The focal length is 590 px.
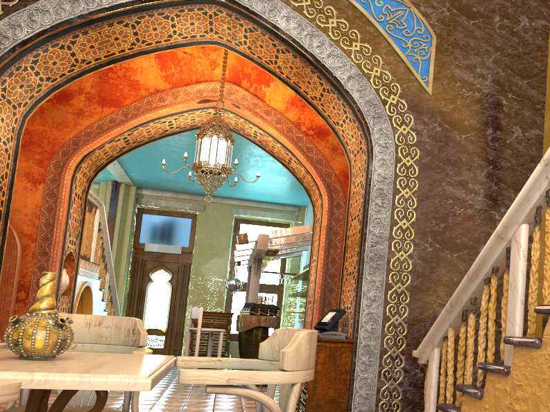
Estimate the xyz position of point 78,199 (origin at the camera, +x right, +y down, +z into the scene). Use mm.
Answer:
(-2856, -64, 9820)

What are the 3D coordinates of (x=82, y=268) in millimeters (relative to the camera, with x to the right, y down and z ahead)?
(-2989, 1037, 10388)

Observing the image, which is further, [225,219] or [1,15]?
[225,219]

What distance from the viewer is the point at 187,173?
14772mm

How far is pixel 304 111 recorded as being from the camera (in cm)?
966

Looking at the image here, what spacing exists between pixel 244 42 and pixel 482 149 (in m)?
2.98

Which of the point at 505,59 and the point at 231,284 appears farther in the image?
the point at 231,284

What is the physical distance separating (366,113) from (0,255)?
4039mm

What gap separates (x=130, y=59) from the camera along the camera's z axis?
747 centimetres

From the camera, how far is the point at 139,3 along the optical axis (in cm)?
641

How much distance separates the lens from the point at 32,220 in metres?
9.14

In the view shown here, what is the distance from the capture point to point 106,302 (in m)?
13.1

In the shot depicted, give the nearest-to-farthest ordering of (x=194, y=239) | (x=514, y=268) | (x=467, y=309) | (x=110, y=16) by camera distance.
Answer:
(x=514, y=268), (x=467, y=309), (x=110, y=16), (x=194, y=239)

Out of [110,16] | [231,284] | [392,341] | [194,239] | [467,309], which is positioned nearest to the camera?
[467,309]

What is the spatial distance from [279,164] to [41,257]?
5318 millimetres

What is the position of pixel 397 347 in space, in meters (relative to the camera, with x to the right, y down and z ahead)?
(1.27, 1.48, 6.00)

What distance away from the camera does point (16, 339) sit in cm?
241

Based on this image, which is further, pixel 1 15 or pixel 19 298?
pixel 19 298

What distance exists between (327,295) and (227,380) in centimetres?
707

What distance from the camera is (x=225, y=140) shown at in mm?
8400

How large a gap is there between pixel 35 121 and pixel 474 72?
20.1 feet

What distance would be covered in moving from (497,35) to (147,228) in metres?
12.3

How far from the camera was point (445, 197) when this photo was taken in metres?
6.33
